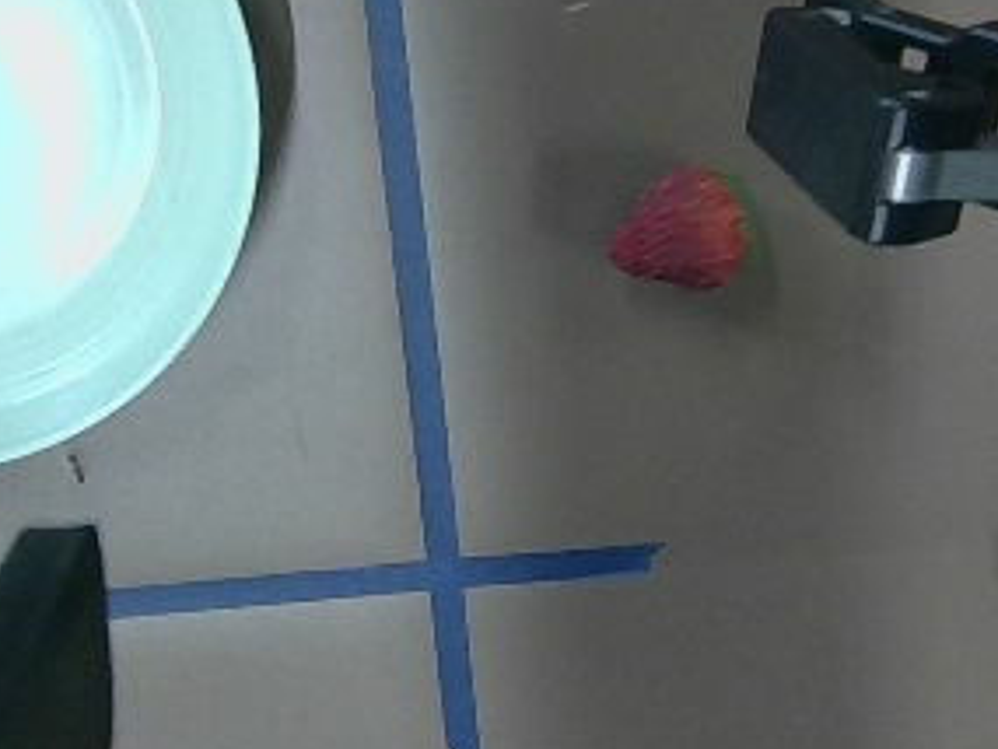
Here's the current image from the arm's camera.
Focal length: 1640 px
Operator: A card covers exactly one half of the image, right or left. Which half must it be if the small red strawberry at (684, 236) is showing?
Robot: left
Operator: If the small red strawberry at (684, 236) were pushed to the right in the image, would it end up nearer the photo's centre?
Robot: no
